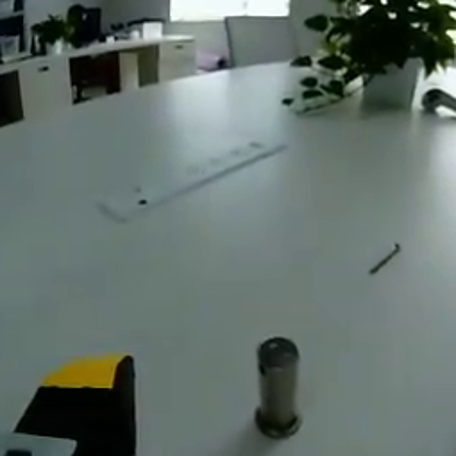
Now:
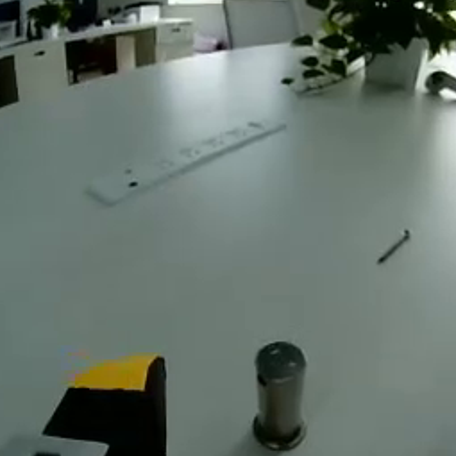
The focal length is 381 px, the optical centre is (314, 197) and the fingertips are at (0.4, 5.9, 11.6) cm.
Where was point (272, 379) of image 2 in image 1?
[271, 368]
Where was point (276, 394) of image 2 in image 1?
[275, 383]
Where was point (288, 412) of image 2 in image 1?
[286, 401]
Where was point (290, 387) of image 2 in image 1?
[287, 377]
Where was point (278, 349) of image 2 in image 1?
[275, 343]
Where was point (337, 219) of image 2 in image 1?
[333, 233]
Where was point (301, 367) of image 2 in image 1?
[295, 358]
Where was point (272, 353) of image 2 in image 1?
[271, 346]
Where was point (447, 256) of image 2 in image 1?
[439, 266]
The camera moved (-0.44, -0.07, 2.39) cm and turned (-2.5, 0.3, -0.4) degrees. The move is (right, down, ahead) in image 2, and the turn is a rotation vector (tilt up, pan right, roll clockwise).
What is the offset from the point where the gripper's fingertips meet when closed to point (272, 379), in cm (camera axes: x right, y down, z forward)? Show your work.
Same point in image 1: (271, 368)
Lens distortion: large, but it mostly cancels out here
Without the rotation = (271, 368) rotated by (2.5, -0.3, 0.4) degrees = (269, 348)
Shift in y = 348 - 379 = -31 px
Pixels from centre = 348 - 197 = 151 px
Depth = (focal length * move down - pixels from centre * move ahead) / shift = (381 * (-0.07) - 151 * 2.39) / (-31) = (-26.67 - 360.89) / (-31) = -387.56 / (-31) = 12.5 cm
Right of the camera ~ -1.5 cm
Down from the camera ~ 6.6 cm
Offset = (right, down, depth) - fingertips = (-1.5, 6.6, 12.5) - (0.4, 5.9, 11.6) = (-1.9, 0.7, 0.9) cm
Between the fingers? maybe
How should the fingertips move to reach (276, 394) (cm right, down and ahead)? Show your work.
Same point in image 1: (275, 383)
Lens distortion: large, but it mostly cancels out here
Without the rotation = (275, 383) rotated by (2.5, -0.3, 0.4) degrees = (273, 363)
Shift in y = 363 - 394 = -31 px
Pixels from centre = 363 - 197 = 166 px
Depth = (focal length * move down - pixels from centre * move ahead) / shift = (381 * (-0.07) - 166 * 2.39) / (-31) = (-26.67 - 396.74) / (-31) = -423.41 / (-31) = 13.7 cm
Right of the camera ~ -1.5 cm
Down from the camera ~ 7.9 cm
Offset = (right, down, depth) - fingertips = (-1.5, 7.9, 13.7) - (0.4, 5.9, 11.6) = (-1.9, 2.0, 2.1) cm
Between the fingers? no
